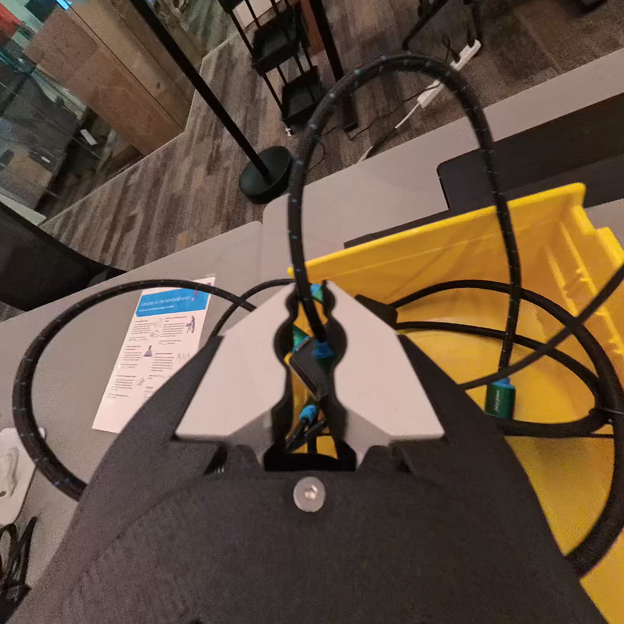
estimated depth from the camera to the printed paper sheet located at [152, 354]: 0.48 metres
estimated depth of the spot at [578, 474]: 0.19 metres
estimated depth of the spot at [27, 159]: 3.36 metres
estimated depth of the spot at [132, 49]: 2.16 metres
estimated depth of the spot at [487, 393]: 0.21 metres
